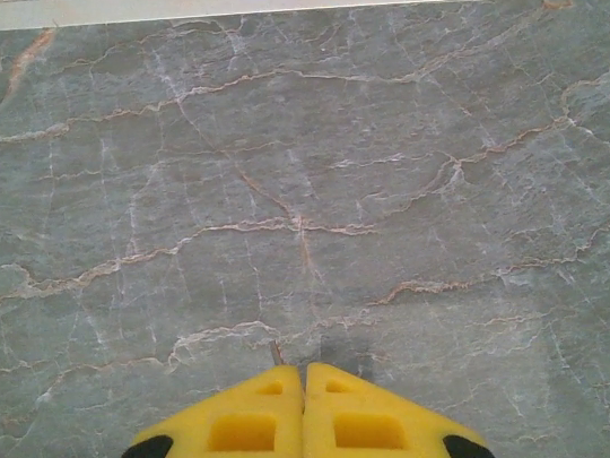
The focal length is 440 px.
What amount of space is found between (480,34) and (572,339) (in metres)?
0.136

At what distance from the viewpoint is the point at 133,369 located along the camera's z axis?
0.532 feet

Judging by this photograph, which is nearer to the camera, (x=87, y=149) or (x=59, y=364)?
(x=59, y=364)

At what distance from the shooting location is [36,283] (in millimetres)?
174

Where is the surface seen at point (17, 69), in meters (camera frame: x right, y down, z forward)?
(-0.137, -0.076, 0.207)

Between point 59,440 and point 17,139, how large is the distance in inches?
5.04

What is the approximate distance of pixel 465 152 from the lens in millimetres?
181

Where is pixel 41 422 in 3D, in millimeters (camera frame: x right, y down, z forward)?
(-95, 69, 158)

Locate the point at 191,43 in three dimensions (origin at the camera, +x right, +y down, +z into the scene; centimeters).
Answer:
(-5.4, -8.7, 20.6)

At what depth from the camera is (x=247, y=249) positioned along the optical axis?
6.83 inches

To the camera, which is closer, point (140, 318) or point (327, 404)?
point (327, 404)

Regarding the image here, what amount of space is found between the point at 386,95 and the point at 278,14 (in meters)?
0.068

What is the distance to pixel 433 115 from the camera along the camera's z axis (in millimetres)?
187

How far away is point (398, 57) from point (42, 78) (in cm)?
16.6

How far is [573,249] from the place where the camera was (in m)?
0.166

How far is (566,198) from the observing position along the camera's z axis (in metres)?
0.173

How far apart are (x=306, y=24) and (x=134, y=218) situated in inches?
4.67

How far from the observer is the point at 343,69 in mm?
197

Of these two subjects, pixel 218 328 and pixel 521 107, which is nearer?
pixel 218 328

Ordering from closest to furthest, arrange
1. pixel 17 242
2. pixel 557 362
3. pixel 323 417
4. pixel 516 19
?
pixel 323 417, pixel 557 362, pixel 17 242, pixel 516 19

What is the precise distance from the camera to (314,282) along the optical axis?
0.552ft

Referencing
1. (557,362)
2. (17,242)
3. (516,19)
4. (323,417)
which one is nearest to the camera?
(323,417)

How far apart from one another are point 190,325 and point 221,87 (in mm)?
105
